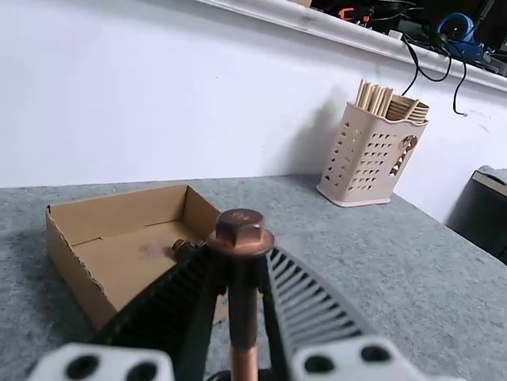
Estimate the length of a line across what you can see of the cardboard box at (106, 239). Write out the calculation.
Actual size ≈ 13.8 cm
Endpoints: (62, 277), (168, 186)
Size in pixels = √((168 − 62)² + (277 − 186)²) = 140 px
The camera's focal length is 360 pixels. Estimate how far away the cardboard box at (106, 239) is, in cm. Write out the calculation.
Depth = focal length × actual size ÷ size in pixels = 360 × 13.8 ÷ 140 = 35.5 cm
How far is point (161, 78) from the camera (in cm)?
44.1
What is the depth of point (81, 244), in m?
0.353
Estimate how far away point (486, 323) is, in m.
0.409
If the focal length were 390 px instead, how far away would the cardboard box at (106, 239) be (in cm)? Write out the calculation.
Depth = focal length × actual size ÷ size in pixels = 390 × 13.8 ÷ 140 = 38.4 cm
